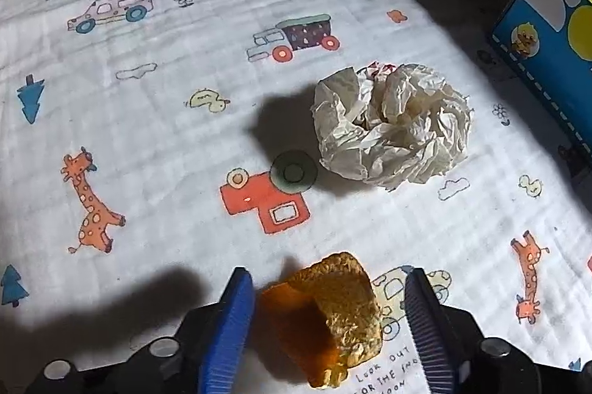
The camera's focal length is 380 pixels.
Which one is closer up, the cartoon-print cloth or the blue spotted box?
The cartoon-print cloth
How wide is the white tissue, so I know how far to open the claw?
Around 6 cm
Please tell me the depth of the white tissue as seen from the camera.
Around 15 cm
